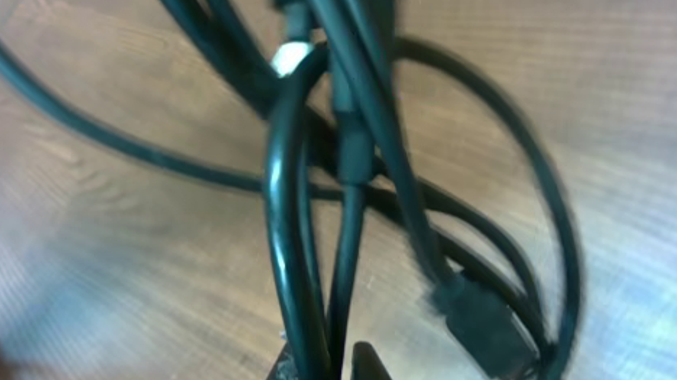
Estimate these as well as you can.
1. Pick the farther one: the spot at pixel (x=142, y=269) or the spot at pixel (x=606, y=356).
The spot at pixel (x=142, y=269).
2. Pick the farther one: the spot at pixel (x=343, y=5) or the spot at pixel (x=449, y=31).
The spot at pixel (x=449, y=31).
3. How much distance separates the camera from the spot at pixel (x=595, y=162)?
24.3 cm.
4. What distance separates the spot at pixel (x=595, y=162) from the spot at pixel (x=449, y=31)?
13.8 cm.
5. How long would a straight line from the spot at pixel (x=606, y=356) to the spot at pixel (x=343, y=5) be?
20.5 cm.
